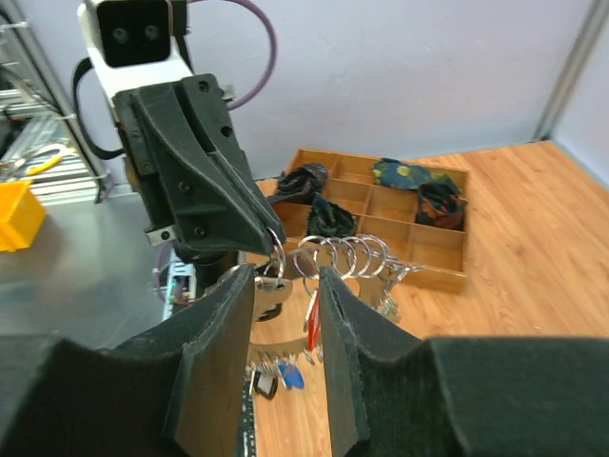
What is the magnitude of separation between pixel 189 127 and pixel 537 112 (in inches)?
35.51

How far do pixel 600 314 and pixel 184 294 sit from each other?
0.629 metres

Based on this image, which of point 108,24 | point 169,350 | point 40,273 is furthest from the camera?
point 40,273

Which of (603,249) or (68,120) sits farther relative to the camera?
(68,120)

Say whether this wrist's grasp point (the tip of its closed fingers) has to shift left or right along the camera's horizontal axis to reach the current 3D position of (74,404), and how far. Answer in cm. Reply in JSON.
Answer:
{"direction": "left", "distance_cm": 1.7}

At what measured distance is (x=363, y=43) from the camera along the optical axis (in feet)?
2.274

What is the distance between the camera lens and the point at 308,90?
0.743 meters

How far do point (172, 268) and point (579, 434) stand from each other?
0.660m

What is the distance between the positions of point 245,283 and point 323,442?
1.300 feet

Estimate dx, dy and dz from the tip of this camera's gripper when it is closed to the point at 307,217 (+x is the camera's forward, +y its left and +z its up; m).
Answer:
(0.475, -0.017, 0.034)

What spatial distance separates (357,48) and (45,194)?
730 millimetres

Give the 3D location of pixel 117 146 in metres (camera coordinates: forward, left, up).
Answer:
(0.759, 0.380, 0.165)

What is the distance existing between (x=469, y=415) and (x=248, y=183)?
18.2 centimetres

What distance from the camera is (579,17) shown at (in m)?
0.710

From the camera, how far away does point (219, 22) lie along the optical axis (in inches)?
24.99

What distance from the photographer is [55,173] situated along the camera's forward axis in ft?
2.825

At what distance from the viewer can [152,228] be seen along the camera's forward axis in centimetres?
23.8

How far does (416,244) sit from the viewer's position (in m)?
0.635

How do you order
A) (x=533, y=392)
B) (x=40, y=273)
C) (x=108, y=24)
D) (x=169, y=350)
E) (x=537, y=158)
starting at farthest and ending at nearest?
(x=537, y=158)
(x=40, y=273)
(x=108, y=24)
(x=169, y=350)
(x=533, y=392)

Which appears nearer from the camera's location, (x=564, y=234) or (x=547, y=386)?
(x=547, y=386)

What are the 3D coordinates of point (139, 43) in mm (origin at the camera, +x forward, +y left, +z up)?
(218, 97, 109)

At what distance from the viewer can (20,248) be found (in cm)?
68.7

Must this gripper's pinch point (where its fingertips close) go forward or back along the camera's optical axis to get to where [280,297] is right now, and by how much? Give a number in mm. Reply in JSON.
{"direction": "forward", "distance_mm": 42}

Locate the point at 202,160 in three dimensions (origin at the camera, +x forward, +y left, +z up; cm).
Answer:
(20.6, 5.5, 3.6)

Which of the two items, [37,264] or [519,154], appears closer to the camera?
[37,264]

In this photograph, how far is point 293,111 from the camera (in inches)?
30.30

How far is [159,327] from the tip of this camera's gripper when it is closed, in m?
0.069
